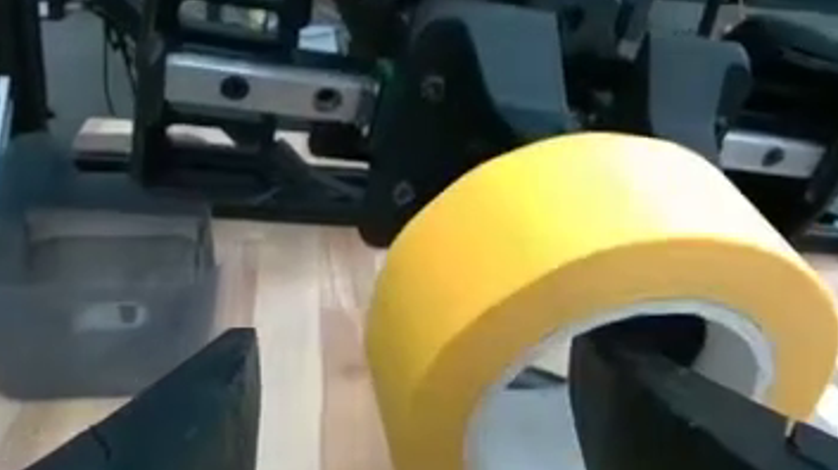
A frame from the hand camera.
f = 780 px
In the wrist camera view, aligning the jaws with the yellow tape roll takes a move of 17 mm to the right and 24 mm up.
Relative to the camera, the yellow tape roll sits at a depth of 91 mm.
